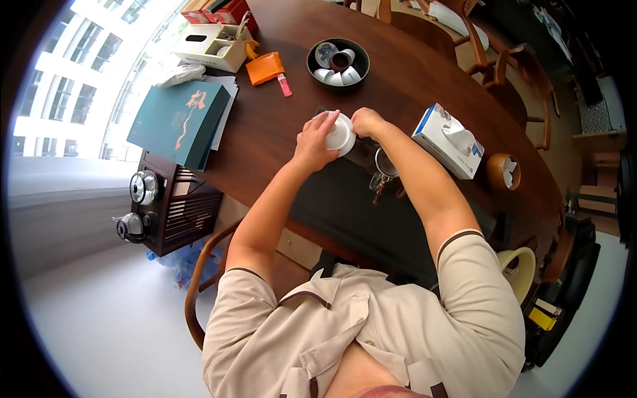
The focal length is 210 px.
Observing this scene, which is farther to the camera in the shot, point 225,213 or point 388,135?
point 225,213

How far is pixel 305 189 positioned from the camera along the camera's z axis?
552mm

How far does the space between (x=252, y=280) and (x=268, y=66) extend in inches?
24.03

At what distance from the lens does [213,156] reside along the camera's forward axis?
57.9 cm

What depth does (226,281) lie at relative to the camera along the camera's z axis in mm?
260

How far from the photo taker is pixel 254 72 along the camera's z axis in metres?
0.55

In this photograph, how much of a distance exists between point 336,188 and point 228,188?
344mm

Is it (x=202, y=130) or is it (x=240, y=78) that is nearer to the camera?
(x=202, y=130)

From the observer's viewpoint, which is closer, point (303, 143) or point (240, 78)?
point (303, 143)

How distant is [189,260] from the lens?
3.870ft

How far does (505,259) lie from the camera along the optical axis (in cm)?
48.4

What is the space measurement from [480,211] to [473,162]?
0.604 ft

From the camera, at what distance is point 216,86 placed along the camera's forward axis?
49.1 cm

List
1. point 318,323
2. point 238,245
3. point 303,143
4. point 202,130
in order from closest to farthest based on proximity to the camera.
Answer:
1. point 318,323
2. point 238,245
3. point 303,143
4. point 202,130

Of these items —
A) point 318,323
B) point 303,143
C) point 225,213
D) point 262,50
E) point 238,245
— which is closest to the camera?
point 318,323

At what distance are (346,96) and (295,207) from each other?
0.36 metres

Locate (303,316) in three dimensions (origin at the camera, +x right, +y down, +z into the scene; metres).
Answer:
(-0.023, 0.149, 0.224)

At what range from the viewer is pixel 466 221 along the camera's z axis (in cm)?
24.3

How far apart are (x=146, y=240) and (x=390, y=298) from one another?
1199 millimetres

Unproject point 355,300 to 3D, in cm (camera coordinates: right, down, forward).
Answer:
(4.7, 14.7, 26.3)

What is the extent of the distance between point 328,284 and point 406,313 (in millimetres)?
125

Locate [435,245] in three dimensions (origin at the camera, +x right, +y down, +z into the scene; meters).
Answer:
(0.166, 0.071, 0.262)

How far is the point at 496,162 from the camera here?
493 millimetres
